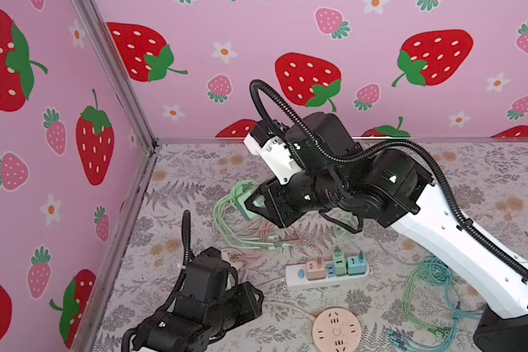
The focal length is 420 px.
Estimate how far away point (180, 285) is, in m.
0.630
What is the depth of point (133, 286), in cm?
95.3
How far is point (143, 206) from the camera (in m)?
1.094
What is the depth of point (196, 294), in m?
0.613
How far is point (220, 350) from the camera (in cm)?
86.1
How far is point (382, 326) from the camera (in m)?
0.894
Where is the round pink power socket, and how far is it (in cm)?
(336, 332), 85.6 cm
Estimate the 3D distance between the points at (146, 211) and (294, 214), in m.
0.649
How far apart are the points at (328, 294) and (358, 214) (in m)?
0.498
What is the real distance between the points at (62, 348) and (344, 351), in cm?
59.4
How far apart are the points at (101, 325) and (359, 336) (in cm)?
55.3
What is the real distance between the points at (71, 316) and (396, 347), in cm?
70.7
